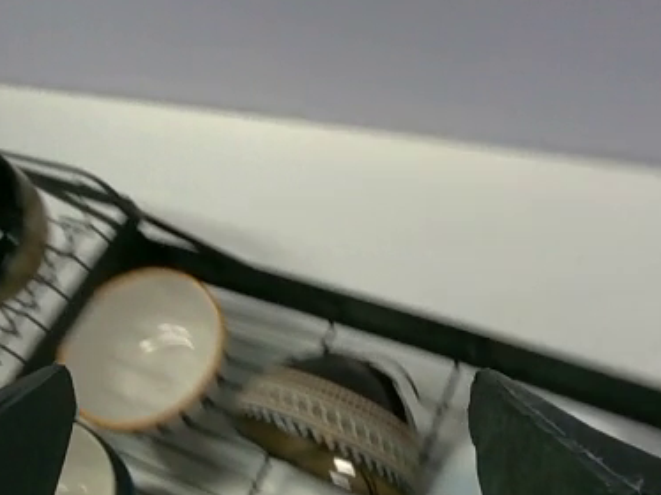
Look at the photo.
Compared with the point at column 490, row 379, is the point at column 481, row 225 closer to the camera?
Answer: no
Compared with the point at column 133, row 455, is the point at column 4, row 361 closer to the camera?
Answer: no
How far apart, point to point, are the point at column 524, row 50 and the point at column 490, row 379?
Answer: 15.7 inches
